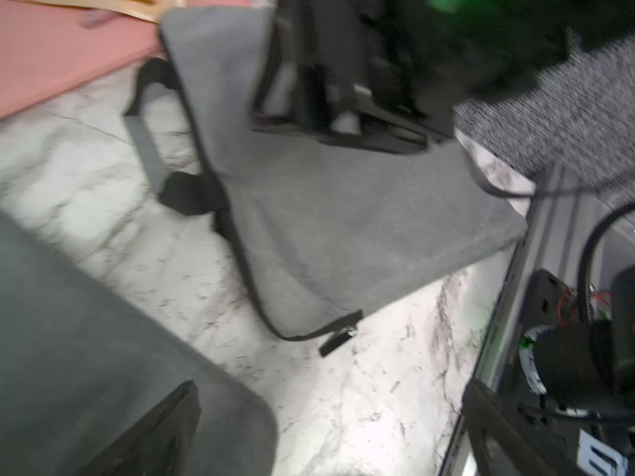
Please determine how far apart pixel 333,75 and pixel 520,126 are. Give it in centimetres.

The distance is about 44.2 cm.

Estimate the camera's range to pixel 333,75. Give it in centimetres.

Roughly 10.9 cm.

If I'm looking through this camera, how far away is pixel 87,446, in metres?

That's 0.137 m.

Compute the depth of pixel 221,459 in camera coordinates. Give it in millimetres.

Close to 147 mm.

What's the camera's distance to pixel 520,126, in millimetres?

It's about 409 mm away.

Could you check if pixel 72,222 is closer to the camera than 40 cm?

yes

